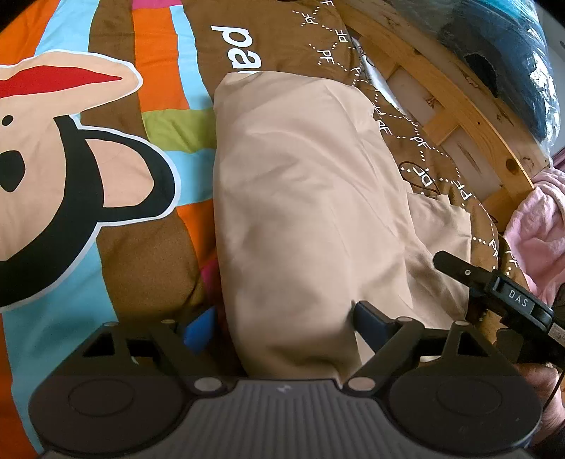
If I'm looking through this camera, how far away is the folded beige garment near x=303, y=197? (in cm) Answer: 14.6 cm
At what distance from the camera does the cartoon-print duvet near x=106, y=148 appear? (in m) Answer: 0.172 m
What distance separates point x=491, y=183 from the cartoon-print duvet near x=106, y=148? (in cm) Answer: 58.3 cm
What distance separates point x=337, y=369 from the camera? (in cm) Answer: 12.6 cm
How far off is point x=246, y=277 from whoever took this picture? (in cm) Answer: 13.9 cm
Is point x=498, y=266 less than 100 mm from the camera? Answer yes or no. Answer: No
